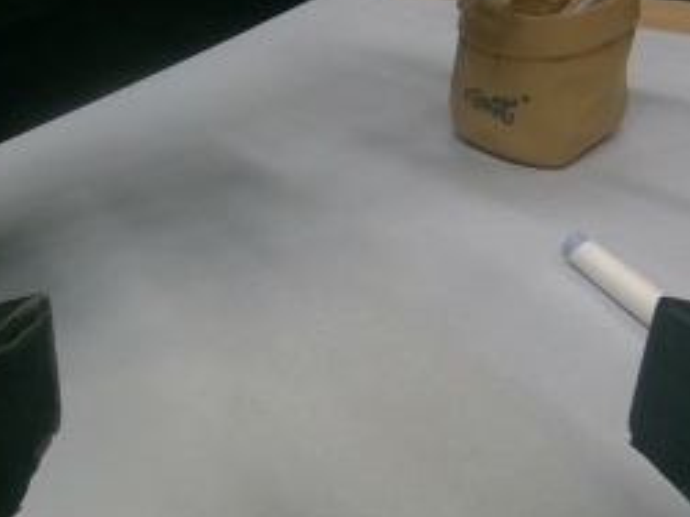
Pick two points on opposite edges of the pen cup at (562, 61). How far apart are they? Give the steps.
Real span ≈ 7.7 cm
Endpoints: (456, 47), (625, 70)
Span in pixels = sqrt((625 - 456)^2 + (70 - 47)^2) = 171 px
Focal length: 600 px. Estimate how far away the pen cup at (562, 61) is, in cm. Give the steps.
Depth = focal length * real span / span in pixels = 600 * 7.7 / 171 = 27.0 cm
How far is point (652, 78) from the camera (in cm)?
33.6
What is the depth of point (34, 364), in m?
0.079
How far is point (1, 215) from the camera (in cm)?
39.3
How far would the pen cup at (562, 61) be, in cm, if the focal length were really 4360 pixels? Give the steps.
Depth = focal length * real span / span in pixels = 4360 * 7.7 / 171 = 196.3 cm
